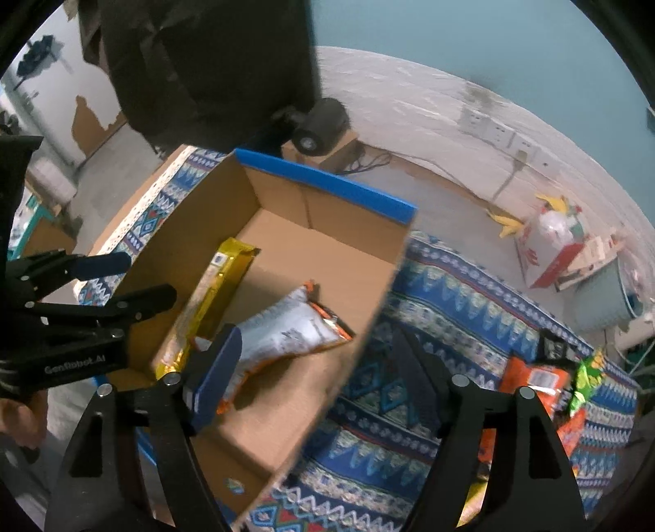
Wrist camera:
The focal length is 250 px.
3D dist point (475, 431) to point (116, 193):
1614 mm
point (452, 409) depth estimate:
60 mm
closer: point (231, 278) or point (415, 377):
Point (415, 377)
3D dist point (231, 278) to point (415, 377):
260 mm
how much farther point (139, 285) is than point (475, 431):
179 mm
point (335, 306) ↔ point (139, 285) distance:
224 mm
